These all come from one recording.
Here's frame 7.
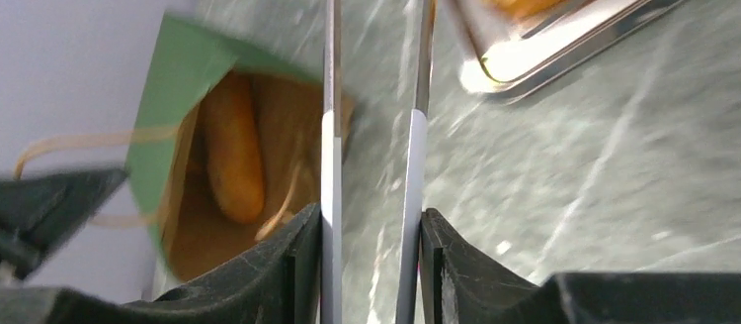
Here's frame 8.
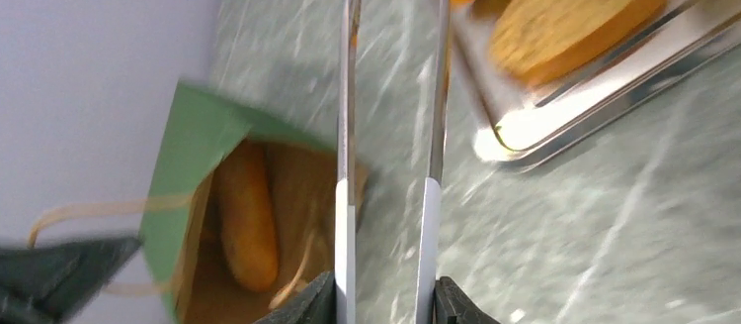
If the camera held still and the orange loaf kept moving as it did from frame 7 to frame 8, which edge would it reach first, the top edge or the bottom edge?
The bottom edge
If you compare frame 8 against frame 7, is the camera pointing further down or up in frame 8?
Up
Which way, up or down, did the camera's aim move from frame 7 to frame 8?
Up
